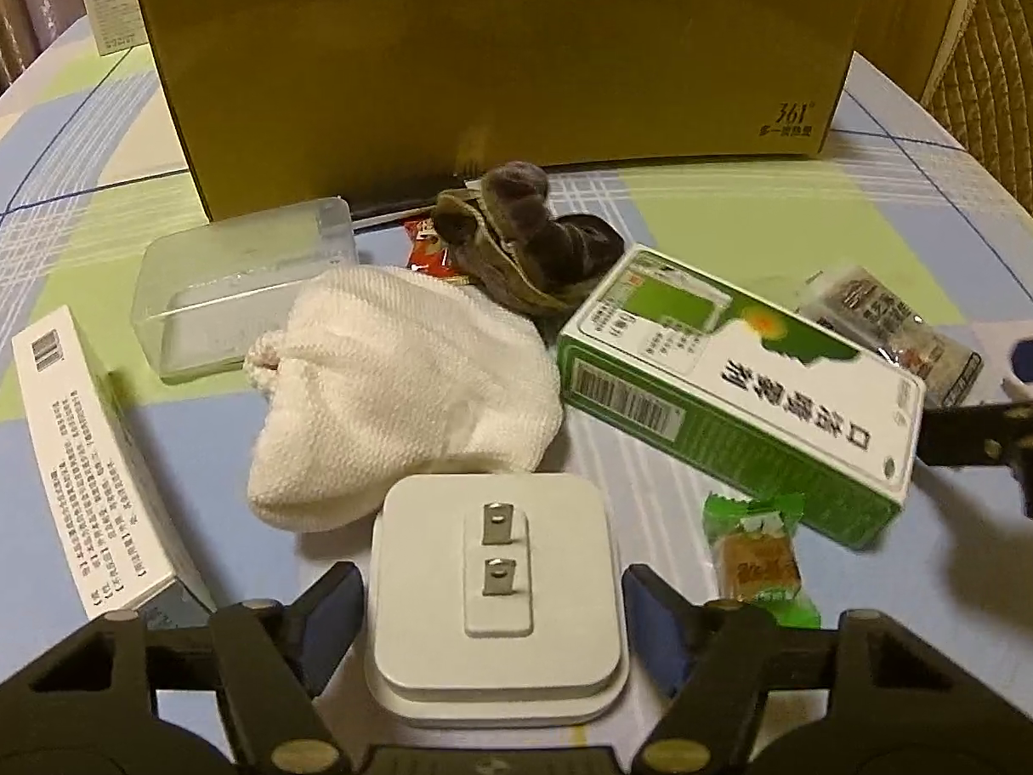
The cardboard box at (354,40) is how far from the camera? about 0.212 meters
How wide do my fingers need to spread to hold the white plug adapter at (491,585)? about 0.056 meters
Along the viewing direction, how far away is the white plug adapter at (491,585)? about 0.134 meters
